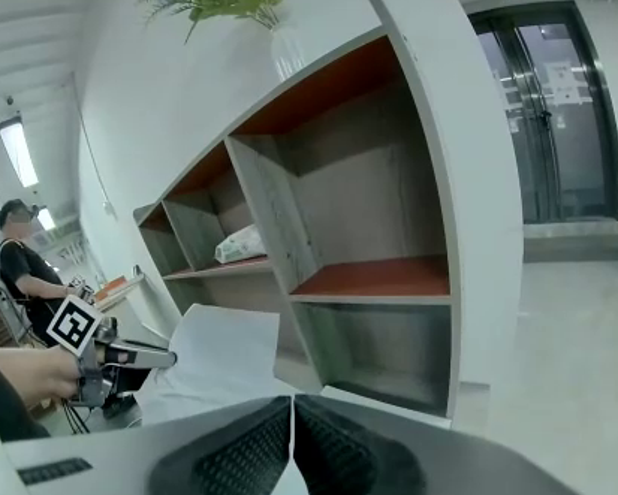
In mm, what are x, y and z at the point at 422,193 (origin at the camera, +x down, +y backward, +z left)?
(-83, -323, -169)

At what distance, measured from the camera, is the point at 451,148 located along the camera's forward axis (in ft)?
0.923

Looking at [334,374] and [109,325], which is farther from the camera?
[334,374]

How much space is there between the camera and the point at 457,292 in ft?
0.714

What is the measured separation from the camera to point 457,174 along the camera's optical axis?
0.288 meters

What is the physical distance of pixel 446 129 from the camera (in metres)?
0.275

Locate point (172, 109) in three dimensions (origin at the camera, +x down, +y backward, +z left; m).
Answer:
(-0.419, -0.561, 0.386)

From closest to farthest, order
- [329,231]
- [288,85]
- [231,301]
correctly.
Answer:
[288,85] < [329,231] < [231,301]

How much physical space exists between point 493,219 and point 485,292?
0.385 ft

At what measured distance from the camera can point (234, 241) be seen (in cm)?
44.1

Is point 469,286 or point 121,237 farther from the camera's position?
point 121,237

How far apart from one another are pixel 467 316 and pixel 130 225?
1.590 m

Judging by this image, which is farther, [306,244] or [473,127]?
[306,244]

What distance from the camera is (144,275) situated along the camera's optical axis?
4.450 feet

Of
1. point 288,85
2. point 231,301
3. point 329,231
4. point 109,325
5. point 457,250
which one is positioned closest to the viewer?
point 457,250

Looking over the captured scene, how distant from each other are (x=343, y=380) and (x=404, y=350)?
0.167 metres

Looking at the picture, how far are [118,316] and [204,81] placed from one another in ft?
4.196

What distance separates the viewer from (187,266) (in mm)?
756

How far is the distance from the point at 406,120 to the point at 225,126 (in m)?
0.385

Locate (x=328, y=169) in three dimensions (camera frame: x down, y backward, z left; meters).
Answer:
(-0.136, -0.393, -0.034)

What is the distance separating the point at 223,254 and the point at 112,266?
9.033 ft

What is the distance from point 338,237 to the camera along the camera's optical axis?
0.429m

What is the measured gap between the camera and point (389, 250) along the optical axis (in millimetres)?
384
